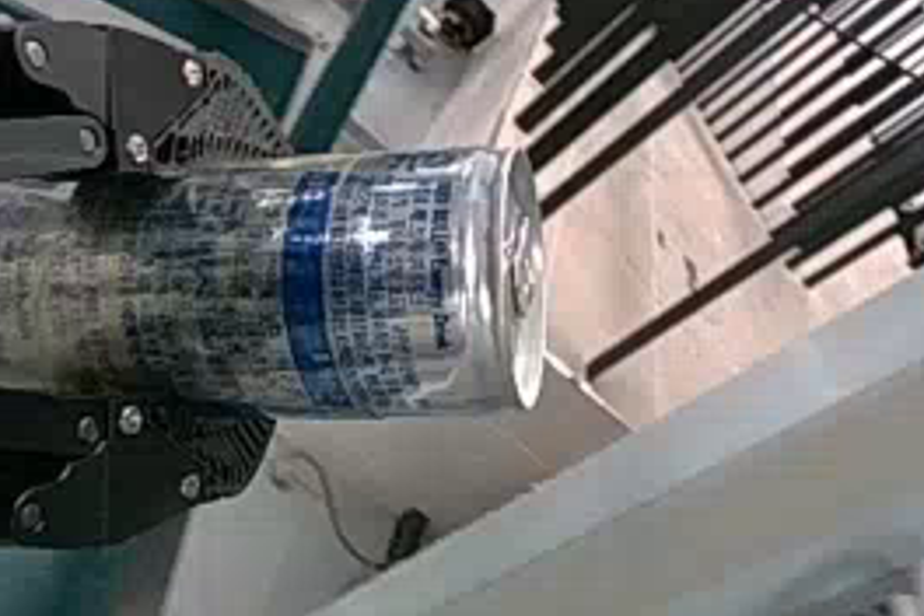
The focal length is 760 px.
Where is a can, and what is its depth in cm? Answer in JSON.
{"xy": [309, 288], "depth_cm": 13.4}
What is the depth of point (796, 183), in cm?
371.8
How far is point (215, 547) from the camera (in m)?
1.227
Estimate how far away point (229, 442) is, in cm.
16.2
